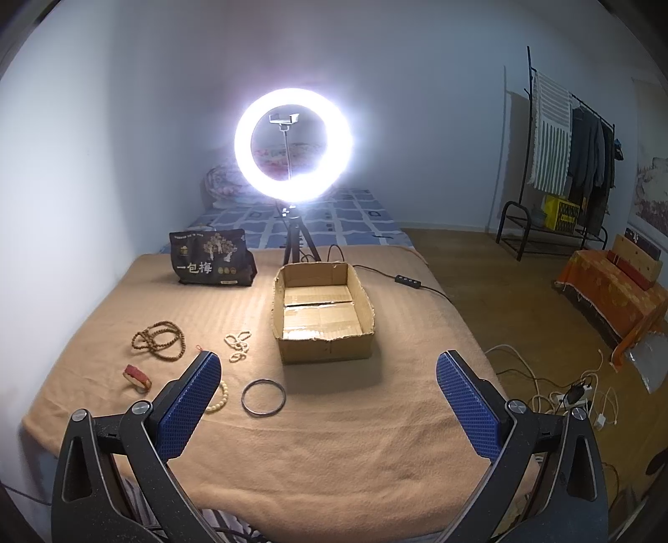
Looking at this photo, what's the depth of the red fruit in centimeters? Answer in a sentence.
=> I'd need a view that shows the red fruit, and this one doesn't.
How far off is the switch at 407,279 from the spot at 390,167 in centimeters? Answer in a sentence.
=> The estimated distance from the switch at 407,279 to the spot at 390,167 is 136.2 centimetres.
Who's farther from the camera here, the spot at 393,173 or the open empty cardboard box? Answer in a sentence.
=> Checking the spot at 393,173 against the open empty cardboard box, the farther from the camera turns out to be the spot at 393,173.
